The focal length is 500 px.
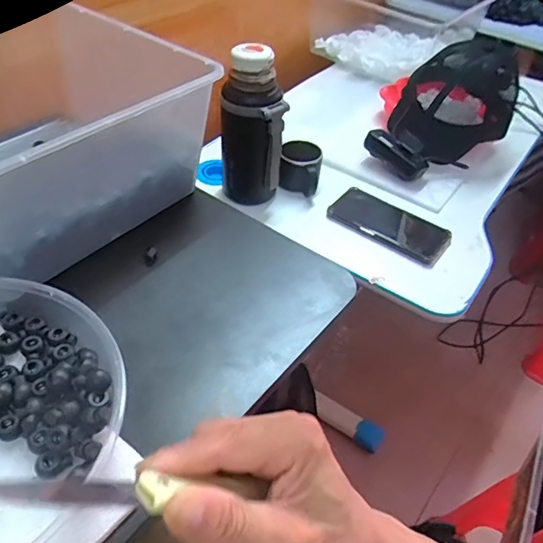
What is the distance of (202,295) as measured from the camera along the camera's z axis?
46.7cm

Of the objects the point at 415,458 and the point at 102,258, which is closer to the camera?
the point at 102,258

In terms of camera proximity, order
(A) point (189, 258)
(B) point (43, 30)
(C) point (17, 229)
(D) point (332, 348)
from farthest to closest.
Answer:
(D) point (332, 348) > (B) point (43, 30) > (A) point (189, 258) > (C) point (17, 229)

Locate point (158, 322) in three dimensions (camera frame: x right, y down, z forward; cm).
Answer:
(-10.1, 4.6, 44.4)

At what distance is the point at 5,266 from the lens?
0.412 m

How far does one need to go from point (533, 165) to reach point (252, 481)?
58.79 inches

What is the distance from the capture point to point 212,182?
75.3 cm

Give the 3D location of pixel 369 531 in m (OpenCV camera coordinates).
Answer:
(0.051, 0.134, 0.258)

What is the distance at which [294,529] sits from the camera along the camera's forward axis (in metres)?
0.228

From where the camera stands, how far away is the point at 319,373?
139.6 cm

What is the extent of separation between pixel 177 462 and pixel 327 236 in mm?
534

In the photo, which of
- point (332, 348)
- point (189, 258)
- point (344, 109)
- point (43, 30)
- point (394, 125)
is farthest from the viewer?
point (332, 348)

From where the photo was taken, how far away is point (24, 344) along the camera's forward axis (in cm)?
38.6

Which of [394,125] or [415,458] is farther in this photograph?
[415,458]

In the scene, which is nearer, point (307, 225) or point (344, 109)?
point (307, 225)

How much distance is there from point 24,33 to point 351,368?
3.582 feet

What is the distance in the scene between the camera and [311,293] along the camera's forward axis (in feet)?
1.560

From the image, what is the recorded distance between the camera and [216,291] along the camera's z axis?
47.2cm

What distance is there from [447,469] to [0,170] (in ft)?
4.818

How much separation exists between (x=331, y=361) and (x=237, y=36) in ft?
2.829

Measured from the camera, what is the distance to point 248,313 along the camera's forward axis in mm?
458

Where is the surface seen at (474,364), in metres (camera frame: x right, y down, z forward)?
(0.533, 0.243, 1.307)

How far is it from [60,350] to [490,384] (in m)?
1.232
